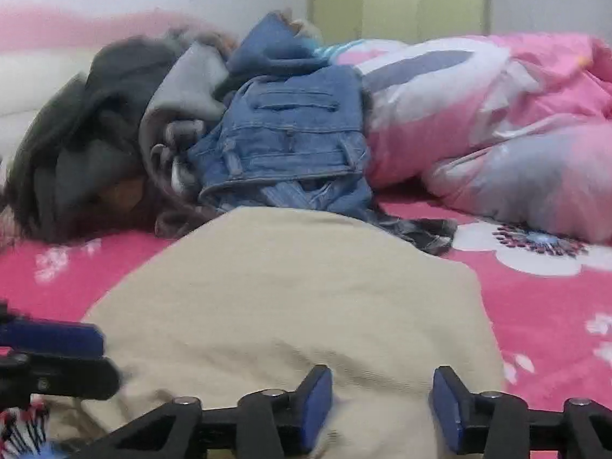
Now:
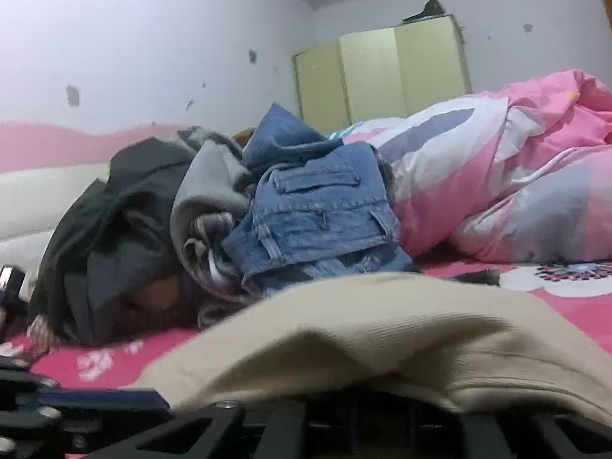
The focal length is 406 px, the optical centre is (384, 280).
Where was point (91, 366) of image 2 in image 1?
[48, 264]
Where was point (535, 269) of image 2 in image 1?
[496, 228]
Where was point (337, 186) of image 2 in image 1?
[313, 108]
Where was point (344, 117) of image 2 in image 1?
[353, 29]
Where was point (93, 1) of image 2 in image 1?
out of view
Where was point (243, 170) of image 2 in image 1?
[226, 77]
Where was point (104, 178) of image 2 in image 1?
[86, 74]
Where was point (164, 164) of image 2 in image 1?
[146, 65]
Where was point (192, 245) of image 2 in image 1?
[158, 151]
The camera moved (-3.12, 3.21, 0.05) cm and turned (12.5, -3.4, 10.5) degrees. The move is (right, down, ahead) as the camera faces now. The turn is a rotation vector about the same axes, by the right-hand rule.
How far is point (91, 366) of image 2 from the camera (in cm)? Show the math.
In image 1: (48, 264)
Lens distortion: too large to triangulate
Estimated depth: about 35.8 cm
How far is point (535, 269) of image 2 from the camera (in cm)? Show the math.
In image 1: (496, 228)
Lens distortion: too large to triangulate
Estimated depth: about 54.2 cm
